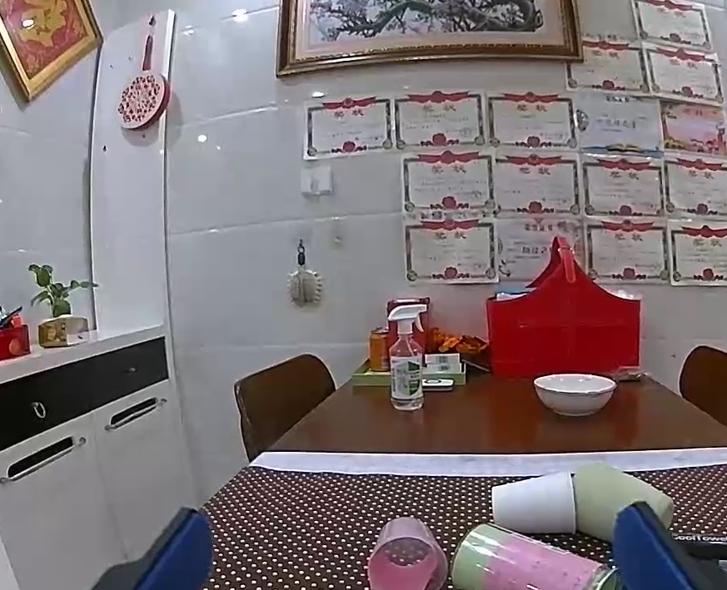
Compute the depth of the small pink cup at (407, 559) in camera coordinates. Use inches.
16.4 inches
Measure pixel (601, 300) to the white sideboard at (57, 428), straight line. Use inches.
58.8 inches
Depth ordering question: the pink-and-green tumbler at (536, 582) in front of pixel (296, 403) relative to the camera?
yes
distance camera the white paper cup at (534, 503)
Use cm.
48.5 centimetres
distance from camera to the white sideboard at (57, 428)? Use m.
1.160 metres
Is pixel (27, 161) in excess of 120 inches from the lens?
no
